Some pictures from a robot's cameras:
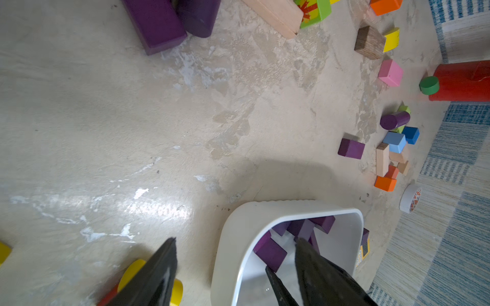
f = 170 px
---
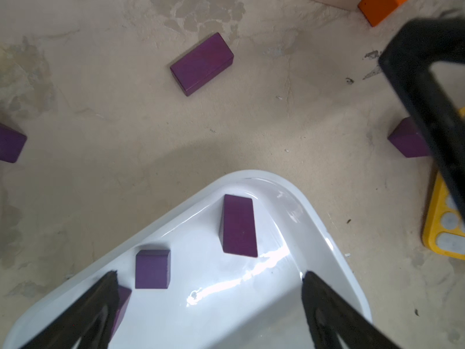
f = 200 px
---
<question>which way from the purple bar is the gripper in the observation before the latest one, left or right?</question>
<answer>right</answer>
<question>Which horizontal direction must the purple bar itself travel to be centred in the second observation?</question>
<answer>left</answer>
